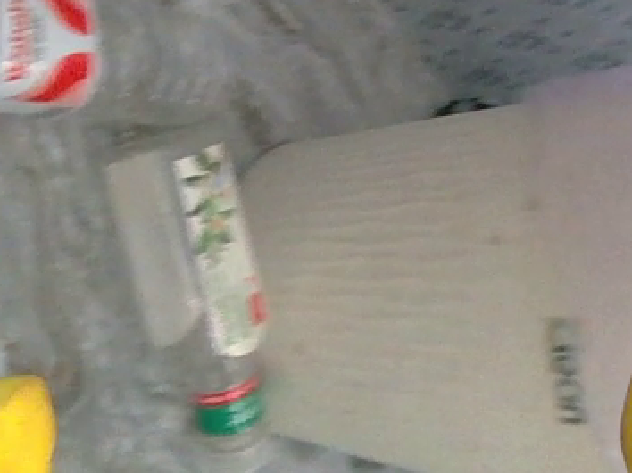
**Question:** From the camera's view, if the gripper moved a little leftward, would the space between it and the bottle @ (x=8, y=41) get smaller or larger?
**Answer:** smaller

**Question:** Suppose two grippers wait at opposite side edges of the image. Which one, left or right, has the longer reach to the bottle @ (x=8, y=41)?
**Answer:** right

